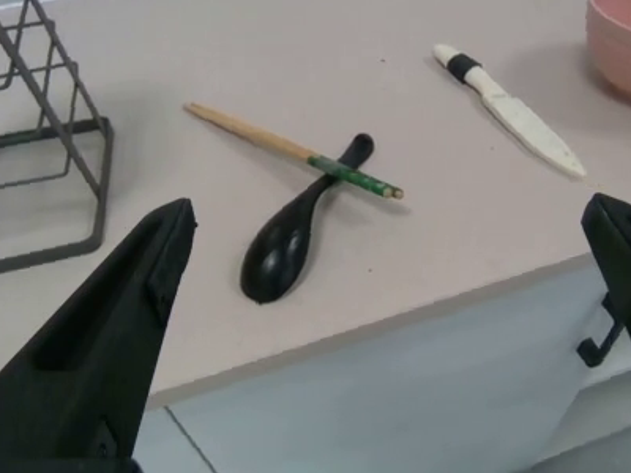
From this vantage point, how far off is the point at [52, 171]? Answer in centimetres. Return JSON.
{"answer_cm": 43.0}
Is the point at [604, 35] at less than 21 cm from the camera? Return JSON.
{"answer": false}
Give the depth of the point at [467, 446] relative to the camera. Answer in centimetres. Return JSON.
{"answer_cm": 56.4}
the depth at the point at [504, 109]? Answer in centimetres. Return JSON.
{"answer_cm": 41.2}
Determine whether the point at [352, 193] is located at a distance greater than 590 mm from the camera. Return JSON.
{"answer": false}
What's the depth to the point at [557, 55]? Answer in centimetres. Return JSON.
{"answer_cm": 47.9}
